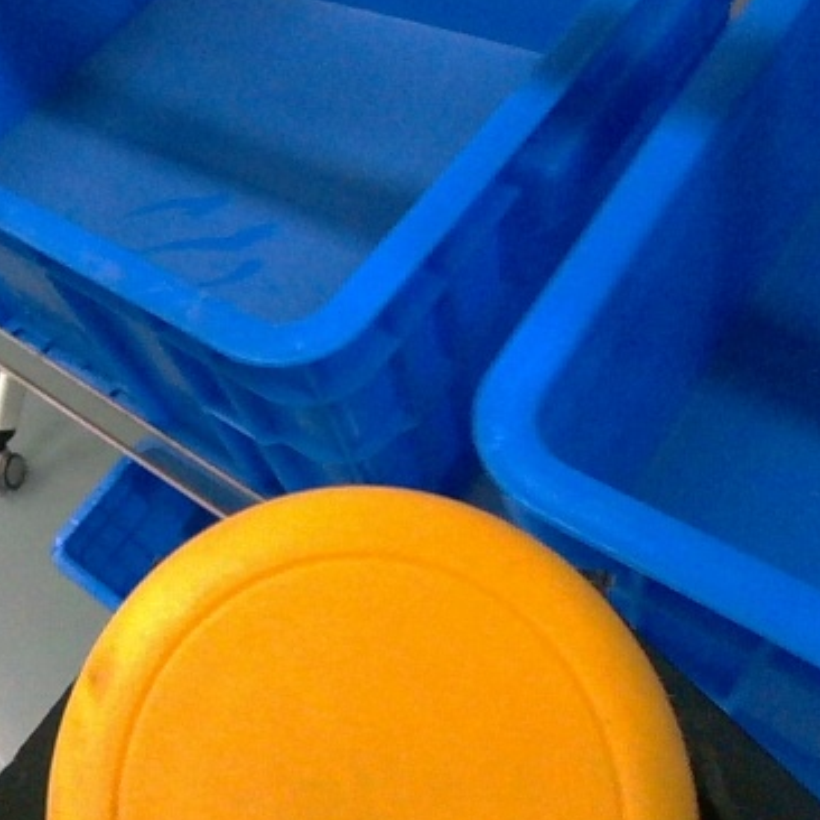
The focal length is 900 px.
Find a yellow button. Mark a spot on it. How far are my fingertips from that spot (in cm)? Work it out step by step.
Where the fingertips would meet: pixel (360, 610), depth ≈ 10.1 cm
Yellow button: pixel (377, 718), depth ≈ 6.6 cm
Forward = object depth - fingertip depth = 6.6 - 10.1 = -3.5 cm
Right of the fingertips ≈ -0.2 cm
Down from the fingertips ≈ 0.0 cm
Straight-line distance = √(forward² + right² + down²) = √((-3.5)² + (-0.2)² + 0.0²) = 3.5 cm
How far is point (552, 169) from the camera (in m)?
0.293
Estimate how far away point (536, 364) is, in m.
0.227
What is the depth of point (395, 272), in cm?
25.8
